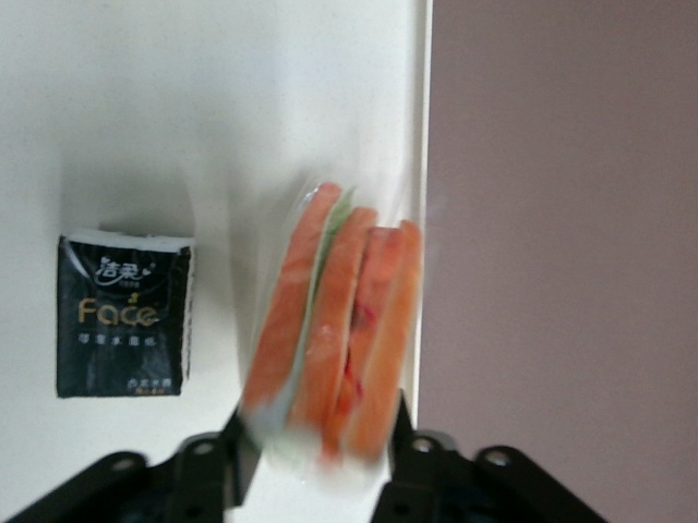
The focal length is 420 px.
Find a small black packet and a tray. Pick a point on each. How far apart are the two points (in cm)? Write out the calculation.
Small black packet: at (122, 316), depth ≈ 18.5 cm
Tray: at (164, 108), depth ≈ 20.1 cm
Gap across the image ≈ 9.9 cm
Depth gap = 20.1 - 18.5 = 1.6 cm
Distance = sqrt(gap across the image^2 + depth gap^2) = sqrt(9.9^2 + 1.6^2) = 10.0 cm
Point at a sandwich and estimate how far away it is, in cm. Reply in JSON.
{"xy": [333, 327], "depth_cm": 12.7}
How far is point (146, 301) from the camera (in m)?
0.19
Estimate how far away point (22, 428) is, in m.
0.21
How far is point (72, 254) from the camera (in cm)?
17.8
